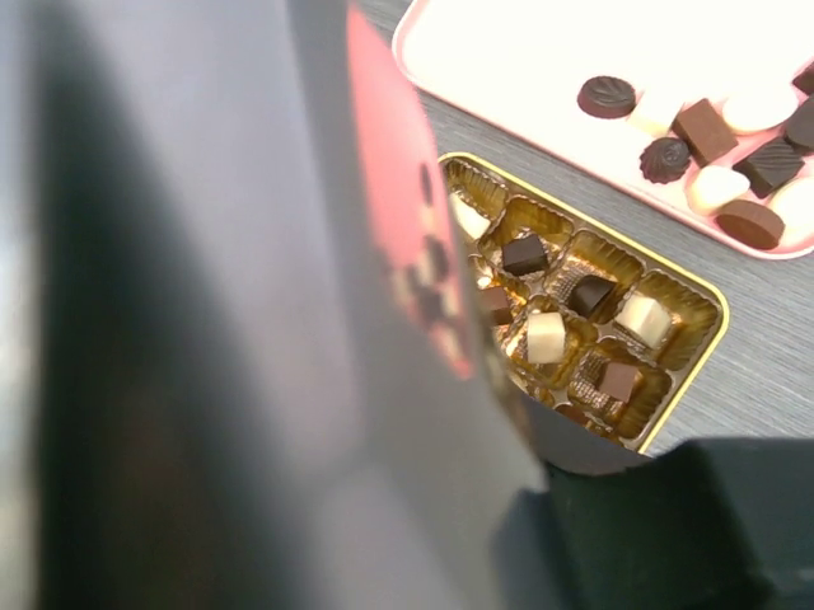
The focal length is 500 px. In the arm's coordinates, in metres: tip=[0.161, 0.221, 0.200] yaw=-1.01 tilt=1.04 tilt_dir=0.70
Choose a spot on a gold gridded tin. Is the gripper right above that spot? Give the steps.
Gold gridded tin: at (580, 244)
Going straight down, the gripper lands at: (472, 374)
Error right in the picture ≈ 0.068 m
Error up in the picture ≈ 0.073 m
Picture right, in the arm's axes = (cos(yaw), sin(yaw)) = (cos(-1.01), sin(-1.01)) = (0.532, -0.847)
Picture up, in the arm's axes = (-sin(yaw), cos(yaw)) = (0.847, 0.532)
Move = error right * picture right + error up * picture up = 0.068 * (0.532, -0.847) + 0.073 * (0.847, 0.532) = (0.098, -0.019) m
New position = tip + move = (0.161, 0.221) + (0.098, -0.019) = (0.259, 0.202) m
Length of the move = sqrt(0.098^2 + (-0.019)^2) = 0.100 m
Lined up (within 0.02 m)? 0.100 >= 0.02, so no
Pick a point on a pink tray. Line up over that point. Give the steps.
Pink tray: at (513, 66)
Going straight down, the gripper lands at: (472, 374)
Error right in the picture ≈ 0.033 m
Error up in the picture ≈ 0.210 m
Picture right, in the arm's axes = (cos(yaw), sin(yaw)) = (cos(-1.01), sin(-1.01)) = (0.532, -0.847)
Picture up, in the arm's axes = (-sin(yaw), cos(yaw)) = (0.847, 0.532)
Move = error right * picture right + error up * picture up = 0.033 * (0.532, -0.847) + 0.210 * (0.847, 0.532) = (0.195, 0.084) m
New position = tip + move = (0.161, 0.221) + (0.195, 0.084) = (0.356, 0.305) m
Length of the move = sqrt(0.195^2 + 0.084^2) = 0.212 m
Lined up before the move (within 0.02 m)? 0.212 >= 0.02, so no
